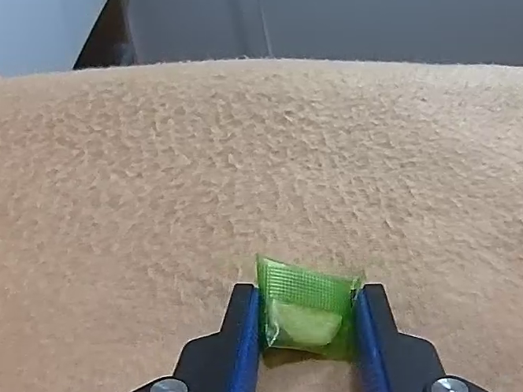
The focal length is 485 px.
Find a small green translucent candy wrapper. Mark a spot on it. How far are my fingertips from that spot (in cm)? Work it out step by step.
Where the fingertips would meet: at (308, 301), depth: about 13.1 cm
Small green translucent candy wrapper: at (305, 310), depth: about 11.6 cm
Ahead = object depth - fingertip depth = 11.6 - 13.1 = -1.5 cm
Right of the fingertips: about -0.1 cm
Down from the fingertips: about -0.1 cm
Straight-line distance = sqrt(ahead^2 + right^2 + down^2) = sqrt((-1.5)^2 + (-0.1)^2 + (-0.1)^2) = 1.5 cm
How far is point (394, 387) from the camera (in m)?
0.082
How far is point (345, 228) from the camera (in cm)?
14.1
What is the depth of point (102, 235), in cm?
13.4
